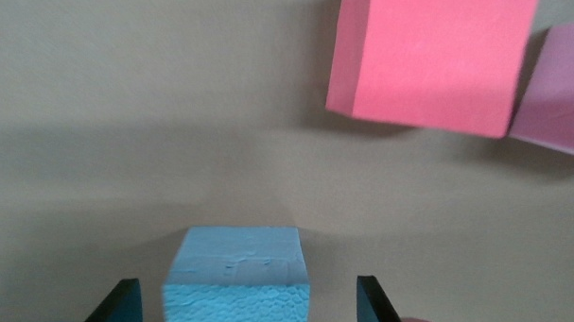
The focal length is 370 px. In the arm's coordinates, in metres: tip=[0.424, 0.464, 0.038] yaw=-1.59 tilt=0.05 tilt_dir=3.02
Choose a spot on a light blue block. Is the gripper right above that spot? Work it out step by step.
Light blue block: at (235, 301)
Going straight down, the gripper lands at: (249, 283)
Offset right in the image ≈ -0.004 m
Offset up in the image ≈ 0.003 m
Image right, in the arm's axes = (cos(yaw), sin(yaw)) = (cos(-1.59), sin(-1.59)) = (-0.019, -1.000)
Image up, in the arm's axes = (-sin(yaw), cos(yaw)) = (1.000, -0.019)
Move = offset right × image right + offset up × image up = -0.004 × (-0.019, -1.000) + 0.003 × (1.000, -0.019) = (0.003, 0.004) m
Target = tip + move = (0.424, 0.464) + (0.003, 0.004) = (0.427, 0.468) m
Length of the move = √(0.003² + 0.004²) = 0.005 m
Lined up (within 0.02 m)? 0.005 < 0.02, so yes
